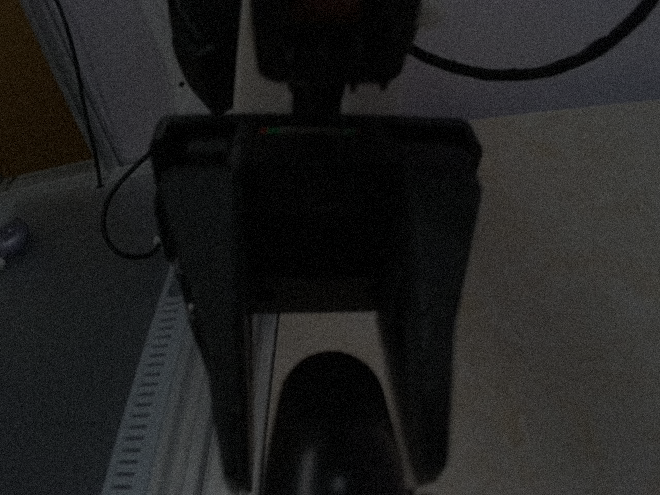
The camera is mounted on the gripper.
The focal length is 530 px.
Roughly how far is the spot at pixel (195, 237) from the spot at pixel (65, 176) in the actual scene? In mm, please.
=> about 760mm
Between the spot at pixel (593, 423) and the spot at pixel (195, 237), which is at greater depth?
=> the spot at pixel (593, 423)
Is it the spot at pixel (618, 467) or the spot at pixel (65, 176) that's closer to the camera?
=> the spot at pixel (618, 467)
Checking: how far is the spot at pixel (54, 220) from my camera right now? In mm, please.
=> about 692mm
